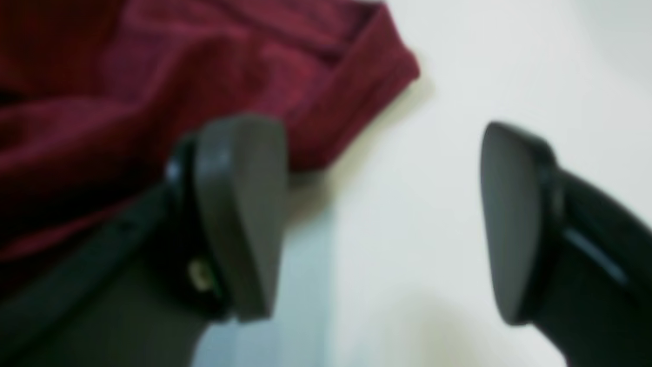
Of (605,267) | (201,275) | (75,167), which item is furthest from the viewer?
(75,167)

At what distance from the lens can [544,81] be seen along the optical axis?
6.99 inches

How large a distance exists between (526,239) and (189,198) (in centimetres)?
5.9

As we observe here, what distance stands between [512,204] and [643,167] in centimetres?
11.9

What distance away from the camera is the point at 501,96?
17.6cm

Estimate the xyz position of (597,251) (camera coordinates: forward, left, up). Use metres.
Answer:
(0.067, -0.041, -0.010)

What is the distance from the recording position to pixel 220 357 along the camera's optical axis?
0.503ft

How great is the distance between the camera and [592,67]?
0.18 metres

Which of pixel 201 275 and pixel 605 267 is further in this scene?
pixel 201 275

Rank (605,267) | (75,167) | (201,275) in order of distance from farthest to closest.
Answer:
(75,167), (201,275), (605,267)

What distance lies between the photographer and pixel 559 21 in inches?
7.25

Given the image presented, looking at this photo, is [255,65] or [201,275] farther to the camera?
[255,65]

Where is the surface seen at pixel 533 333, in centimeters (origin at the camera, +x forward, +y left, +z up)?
(15.4, -7.0, -5.1)

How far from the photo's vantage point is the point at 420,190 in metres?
0.17

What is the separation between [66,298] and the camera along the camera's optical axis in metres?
0.07

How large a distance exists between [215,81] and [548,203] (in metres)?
0.11

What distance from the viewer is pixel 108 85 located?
0.545ft

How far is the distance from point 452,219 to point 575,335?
9.0cm

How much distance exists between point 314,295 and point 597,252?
104 mm

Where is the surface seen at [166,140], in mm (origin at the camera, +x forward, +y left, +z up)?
(153, 48, 13)

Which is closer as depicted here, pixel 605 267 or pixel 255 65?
pixel 605 267

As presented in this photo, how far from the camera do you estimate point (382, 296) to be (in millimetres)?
158
